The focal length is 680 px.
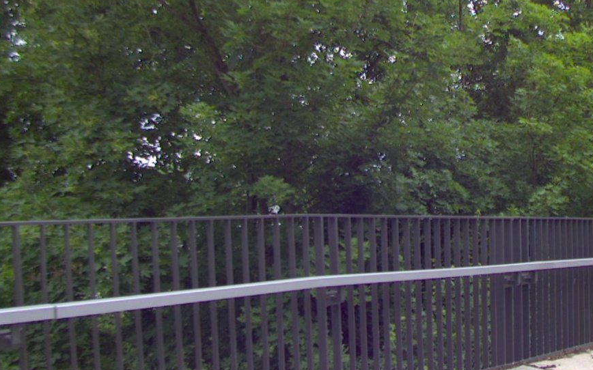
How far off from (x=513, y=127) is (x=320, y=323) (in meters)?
5.43

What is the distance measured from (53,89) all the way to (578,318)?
606cm

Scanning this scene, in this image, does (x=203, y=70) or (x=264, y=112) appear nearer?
(x=264, y=112)

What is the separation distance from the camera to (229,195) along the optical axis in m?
6.94

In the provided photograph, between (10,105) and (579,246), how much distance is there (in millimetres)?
8790

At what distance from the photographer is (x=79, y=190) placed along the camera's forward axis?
7.36 meters

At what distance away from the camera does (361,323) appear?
799cm

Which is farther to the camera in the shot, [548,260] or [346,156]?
[346,156]

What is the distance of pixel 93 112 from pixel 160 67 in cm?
232

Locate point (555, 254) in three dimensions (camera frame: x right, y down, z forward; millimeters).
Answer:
(2505, 644, 6271)

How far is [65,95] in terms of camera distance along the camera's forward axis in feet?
26.2

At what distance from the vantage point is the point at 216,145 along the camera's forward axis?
22.1 feet

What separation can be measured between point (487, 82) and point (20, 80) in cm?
1068

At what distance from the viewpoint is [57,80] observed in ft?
26.1

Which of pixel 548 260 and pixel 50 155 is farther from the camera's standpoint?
pixel 50 155

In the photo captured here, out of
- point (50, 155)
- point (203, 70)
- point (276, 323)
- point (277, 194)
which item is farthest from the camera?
point (203, 70)

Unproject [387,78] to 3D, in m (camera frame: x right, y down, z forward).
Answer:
(1.01, -1.11, 7.40)

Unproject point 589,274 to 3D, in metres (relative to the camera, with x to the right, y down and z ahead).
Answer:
(3.03, 0.89, 6.67)

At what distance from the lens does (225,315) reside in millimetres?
8392

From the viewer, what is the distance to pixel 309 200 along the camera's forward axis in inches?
311

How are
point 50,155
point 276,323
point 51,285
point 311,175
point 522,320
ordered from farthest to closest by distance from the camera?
1. point 51,285
2. point 50,155
3. point 311,175
4. point 276,323
5. point 522,320

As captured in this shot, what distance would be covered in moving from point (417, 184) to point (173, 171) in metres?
3.67

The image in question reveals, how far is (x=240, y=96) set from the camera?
7.69 metres
